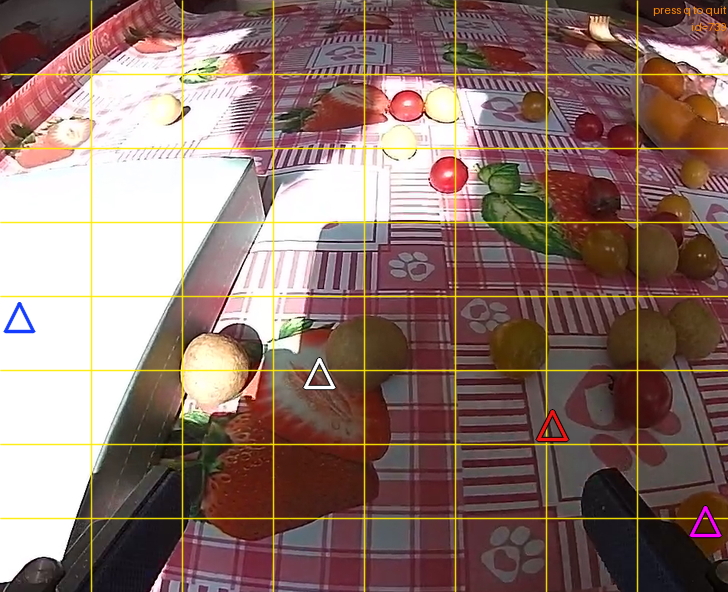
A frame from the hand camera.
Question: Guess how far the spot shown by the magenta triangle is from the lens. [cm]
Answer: Around 10.5 centimetres.

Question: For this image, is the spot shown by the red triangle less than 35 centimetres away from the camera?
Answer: Yes.

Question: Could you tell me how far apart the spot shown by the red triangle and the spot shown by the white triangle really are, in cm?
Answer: Around 8.5 centimetres.

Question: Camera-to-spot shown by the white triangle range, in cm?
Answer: Around 17.1 centimetres.

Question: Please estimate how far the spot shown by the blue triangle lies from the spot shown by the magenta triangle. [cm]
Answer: Around 28.1 centimetres.

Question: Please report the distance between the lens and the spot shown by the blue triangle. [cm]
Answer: Around 17.7 centimetres.

